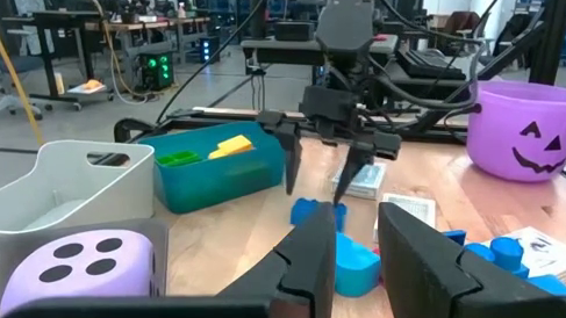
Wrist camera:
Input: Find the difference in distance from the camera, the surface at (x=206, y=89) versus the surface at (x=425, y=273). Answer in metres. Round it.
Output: approx. 4.5 m
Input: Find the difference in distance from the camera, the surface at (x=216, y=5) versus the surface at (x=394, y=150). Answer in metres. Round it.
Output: approx. 4.7 m
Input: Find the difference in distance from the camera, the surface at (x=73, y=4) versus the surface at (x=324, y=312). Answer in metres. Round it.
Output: approx. 3.9 m
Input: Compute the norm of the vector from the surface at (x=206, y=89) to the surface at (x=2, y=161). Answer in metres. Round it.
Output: approx. 2.1 m
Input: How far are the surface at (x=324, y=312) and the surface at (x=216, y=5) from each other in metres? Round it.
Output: approx. 5.6 m
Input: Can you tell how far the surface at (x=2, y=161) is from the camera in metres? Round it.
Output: approx. 2.9 m
